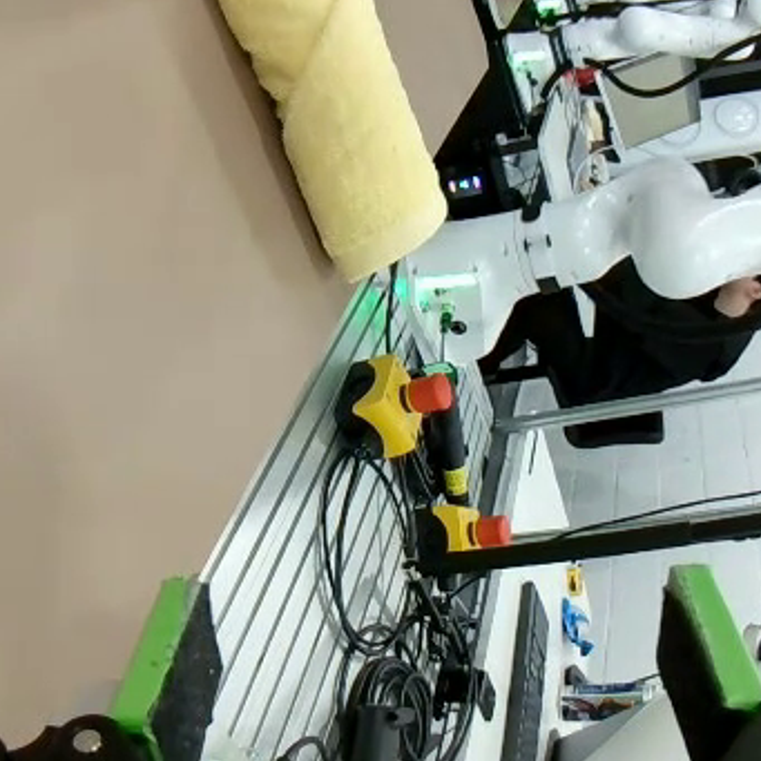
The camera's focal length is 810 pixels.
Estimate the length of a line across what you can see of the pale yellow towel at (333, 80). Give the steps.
Real size ≈ 7.1 cm
Edge pixels: (276, 105), (392, 55)
Apparent size = √((392 - 276)² + (105 - 55)²) = 126 px
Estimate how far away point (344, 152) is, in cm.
43.1
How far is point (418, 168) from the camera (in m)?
0.456
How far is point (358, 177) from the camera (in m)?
0.438
